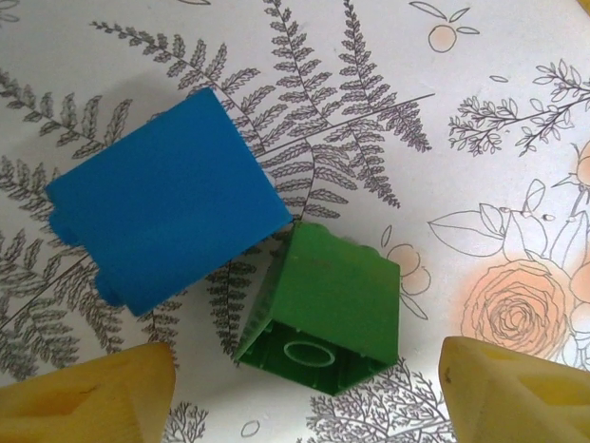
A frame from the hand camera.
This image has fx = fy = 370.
Prompt: Tell me the distance from the viewpoint to the surface at x=202, y=300. Answer in a sentence.
Response: The depth is 4.3 inches.

Prompt: Checking: how far is the surface at x=558, y=71 from my camera right now? Tell me briefly.
Response: 4.4 inches, roughly.

Prompt: More than 6 inches between the camera and the surface at x=438, y=281?
Response: No.

